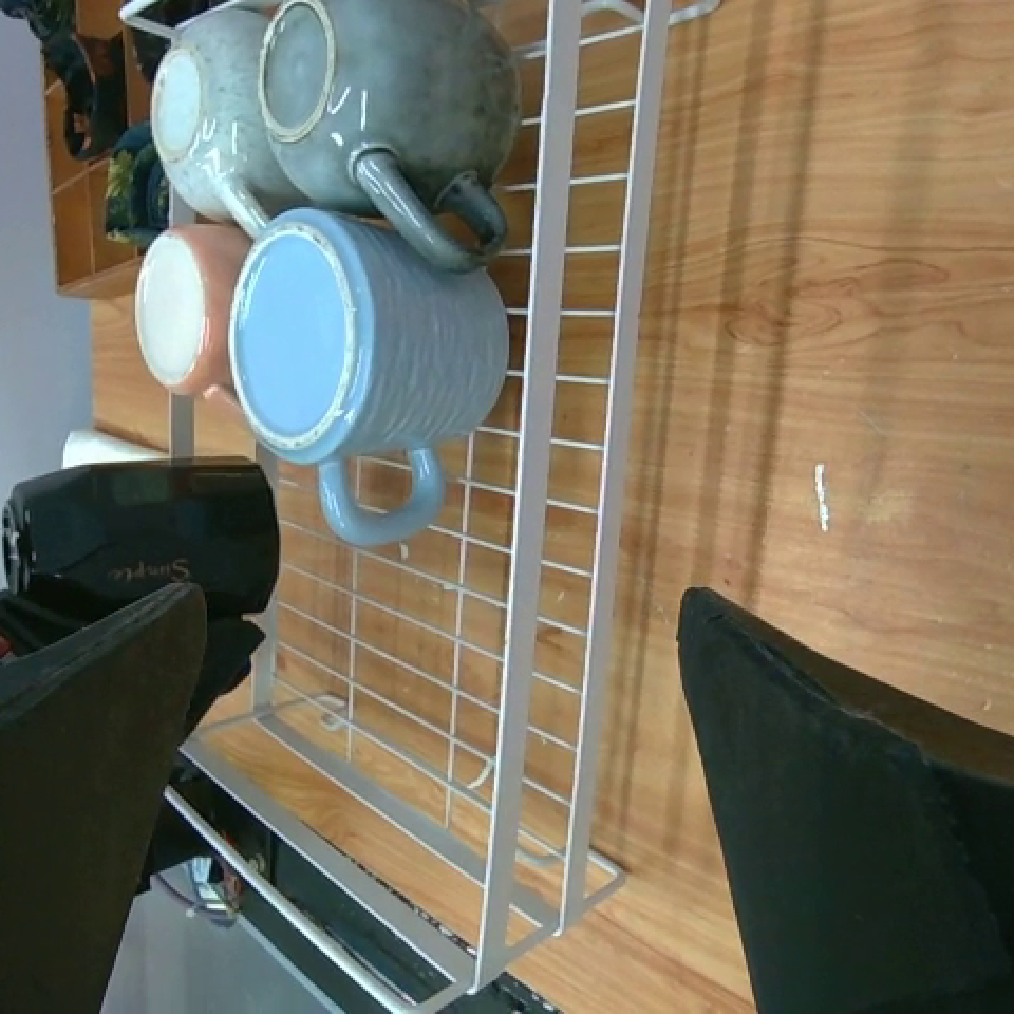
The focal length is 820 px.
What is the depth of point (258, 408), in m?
0.356
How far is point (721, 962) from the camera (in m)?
0.365
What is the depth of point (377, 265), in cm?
30.8
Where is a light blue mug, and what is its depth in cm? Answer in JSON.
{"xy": [368, 349], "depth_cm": 30.3}
